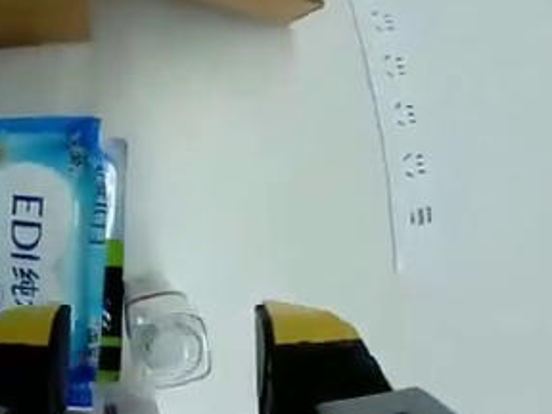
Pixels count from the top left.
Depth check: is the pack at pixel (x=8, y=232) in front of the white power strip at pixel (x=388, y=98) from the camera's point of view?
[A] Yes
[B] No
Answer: [A]
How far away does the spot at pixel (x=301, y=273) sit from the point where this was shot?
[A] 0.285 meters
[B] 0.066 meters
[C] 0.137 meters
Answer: [A]
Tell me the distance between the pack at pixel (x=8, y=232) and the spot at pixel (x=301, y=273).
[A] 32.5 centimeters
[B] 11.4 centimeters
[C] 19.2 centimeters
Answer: [C]
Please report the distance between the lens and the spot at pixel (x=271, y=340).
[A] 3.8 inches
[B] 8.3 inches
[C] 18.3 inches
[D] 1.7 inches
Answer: [A]
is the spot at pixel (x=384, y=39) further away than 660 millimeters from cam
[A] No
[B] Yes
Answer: [A]
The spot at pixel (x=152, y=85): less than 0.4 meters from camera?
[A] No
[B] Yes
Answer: [B]
